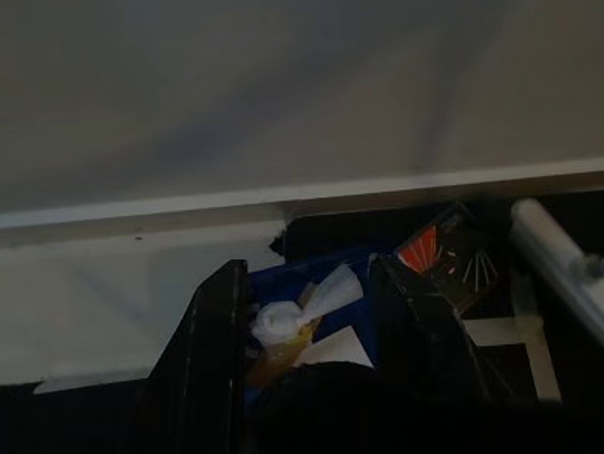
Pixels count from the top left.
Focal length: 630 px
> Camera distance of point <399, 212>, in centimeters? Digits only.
73.3
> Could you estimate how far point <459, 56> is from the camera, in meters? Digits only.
0.419
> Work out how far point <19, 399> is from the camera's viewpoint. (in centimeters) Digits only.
65.1
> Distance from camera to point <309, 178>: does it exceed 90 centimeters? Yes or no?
No.
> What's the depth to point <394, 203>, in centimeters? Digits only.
71.9
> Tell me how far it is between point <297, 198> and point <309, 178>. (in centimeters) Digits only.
3.8
